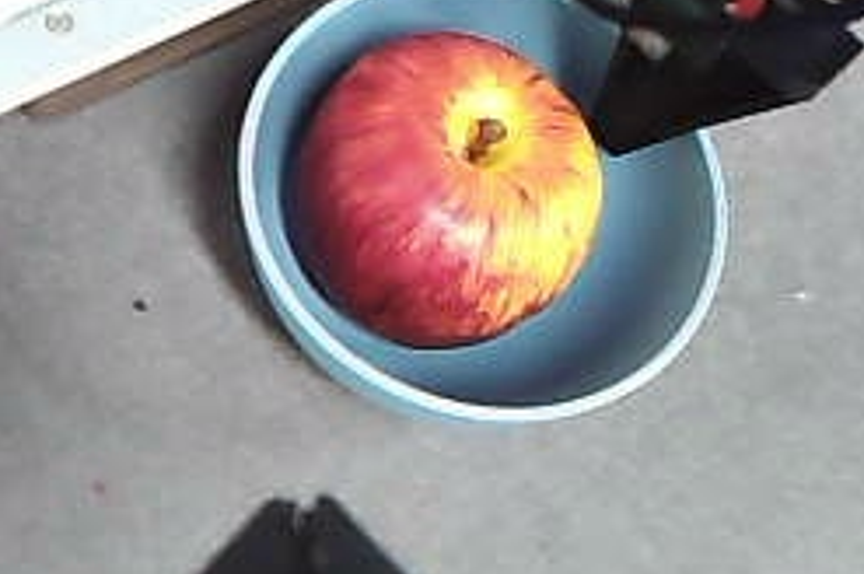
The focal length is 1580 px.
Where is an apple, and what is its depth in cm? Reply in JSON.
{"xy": [449, 166], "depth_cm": 36.6}
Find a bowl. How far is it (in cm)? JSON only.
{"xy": [634, 306], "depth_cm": 39.2}
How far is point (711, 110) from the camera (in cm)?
37.7
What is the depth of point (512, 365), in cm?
40.1
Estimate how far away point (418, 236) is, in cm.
36.1
